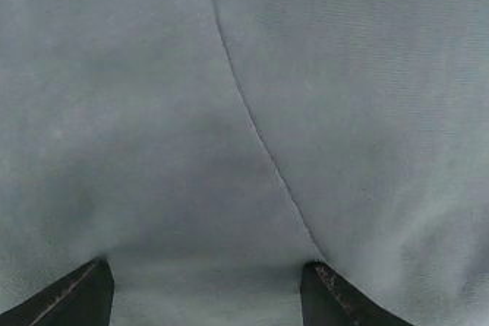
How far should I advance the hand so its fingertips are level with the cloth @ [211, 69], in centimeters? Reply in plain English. The axial distance from the jaws to the cloth @ [211, 69] is 2.7 cm.
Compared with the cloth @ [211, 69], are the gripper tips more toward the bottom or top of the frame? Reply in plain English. The gripper tips are closer to the bottom edge than the cloth @ [211, 69].
